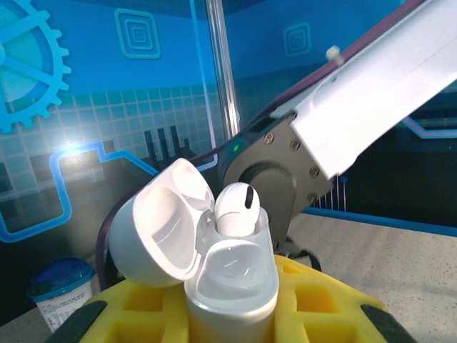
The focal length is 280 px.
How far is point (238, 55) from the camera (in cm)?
87.9
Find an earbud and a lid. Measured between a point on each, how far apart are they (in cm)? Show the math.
Earbud: pixel (237, 207), depth: about 8.9 cm
Lid: pixel (66, 273), depth: about 46.4 cm
Difference across the image: about 32.0 cm
Depth difference = 46.4 - 8.9 = 37.5 cm
Distance = sqrt(difference across the image^2 + depth difference^2) = sqrt(32.0^2 + 37.5^2) = 49.3 cm
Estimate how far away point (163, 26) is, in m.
0.757
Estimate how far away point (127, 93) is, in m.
0.691
